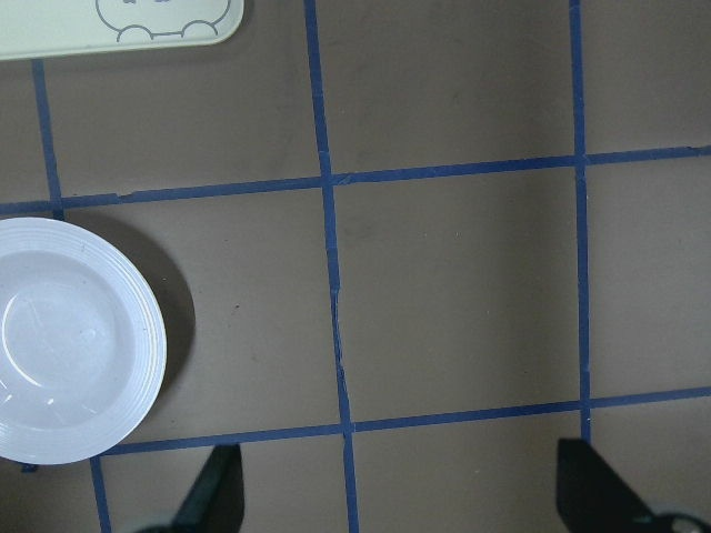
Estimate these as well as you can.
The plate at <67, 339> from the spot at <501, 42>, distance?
48.2 centimeters
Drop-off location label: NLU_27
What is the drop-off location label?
NLU_27
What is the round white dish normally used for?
It is normally used for holding or serving food.
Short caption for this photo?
White dish on a taped grid
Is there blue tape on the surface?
Yes, there is.
